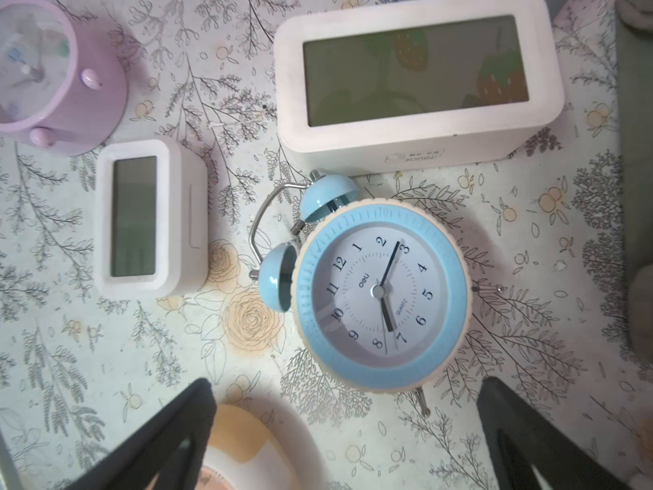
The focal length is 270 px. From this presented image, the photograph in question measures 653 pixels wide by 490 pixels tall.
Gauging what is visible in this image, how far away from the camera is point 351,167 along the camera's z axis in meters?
0.160

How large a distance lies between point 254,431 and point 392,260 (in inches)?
4.63

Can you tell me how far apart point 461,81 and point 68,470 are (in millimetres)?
321

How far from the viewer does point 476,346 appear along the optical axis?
16.2cm

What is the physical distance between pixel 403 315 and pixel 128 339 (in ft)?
0.597

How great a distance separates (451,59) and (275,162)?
0.386 feet

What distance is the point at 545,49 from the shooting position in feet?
0.411

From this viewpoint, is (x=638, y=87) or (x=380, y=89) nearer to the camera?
(x=380, y=89)

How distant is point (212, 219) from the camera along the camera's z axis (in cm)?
19.3

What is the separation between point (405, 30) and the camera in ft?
0.447

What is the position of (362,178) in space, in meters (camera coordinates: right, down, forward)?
(0.025, -0.041, 0.181)

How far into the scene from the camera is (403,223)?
0.121m

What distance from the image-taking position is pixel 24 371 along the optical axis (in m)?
0.203

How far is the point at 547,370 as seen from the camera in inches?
6.13

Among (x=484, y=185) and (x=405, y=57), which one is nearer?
(x=405, y=57)

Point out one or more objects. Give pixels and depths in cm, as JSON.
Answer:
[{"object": "round lilac clock", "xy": [31, 72], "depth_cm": 18.6}, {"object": "small white digital clock", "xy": [150, 221], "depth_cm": 16.5}, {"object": "large white rectangular digital clock", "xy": [417, 80], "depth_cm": 13.3}, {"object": "blue twin-bell alarm clock", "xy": [383, 292], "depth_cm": 12.6}]

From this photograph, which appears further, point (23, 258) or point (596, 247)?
point (23, 258)

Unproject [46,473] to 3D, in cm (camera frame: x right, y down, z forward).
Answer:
(-18.0, 13.8, 19.5)
